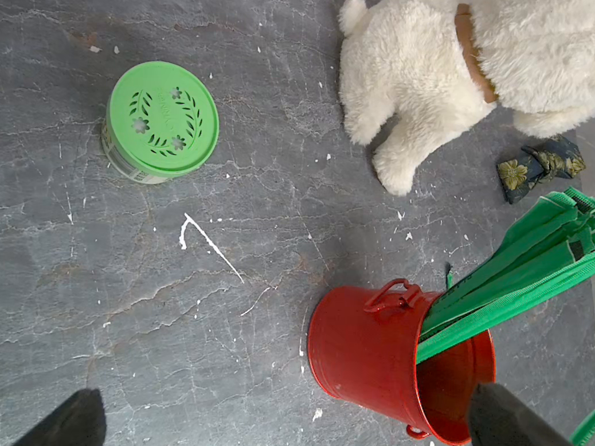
Suppose the white plush dog and the green-lidded jar swapped spots. In the image, which side of the green-lidded jar would the white plush dog then be on: right or left? Answer: left
A speaker who always confuses left and right asks for 'the right one' of the green-lidded jar and the white plush dog in this picture. Which do they actually want, the green-lidded jar or the white plush dog? Answer: the green-lidded jar
If you convert top-origin pixel y to y-up coordinates using y' = height - y, which has the larger y', the green-lidded jar or the white plush dog? Answer: the white plush dog
